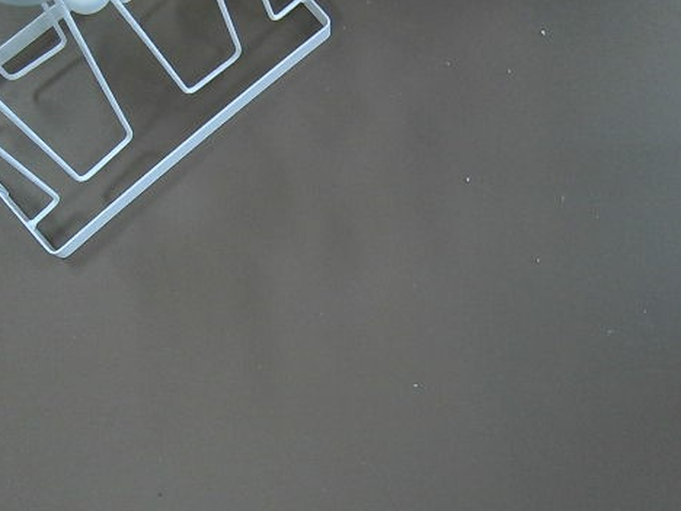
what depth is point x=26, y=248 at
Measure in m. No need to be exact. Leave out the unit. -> 0.42
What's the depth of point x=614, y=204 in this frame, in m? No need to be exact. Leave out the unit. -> 0.43
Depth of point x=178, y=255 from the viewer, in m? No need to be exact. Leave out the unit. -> 0.42
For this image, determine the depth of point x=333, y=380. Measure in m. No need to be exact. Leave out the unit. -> 0.41
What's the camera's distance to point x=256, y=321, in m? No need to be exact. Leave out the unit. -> 0.41
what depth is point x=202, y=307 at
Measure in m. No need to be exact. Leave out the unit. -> 0.41
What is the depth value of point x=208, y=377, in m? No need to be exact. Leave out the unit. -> 0.40
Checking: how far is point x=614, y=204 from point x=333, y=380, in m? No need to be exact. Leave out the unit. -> 0.21
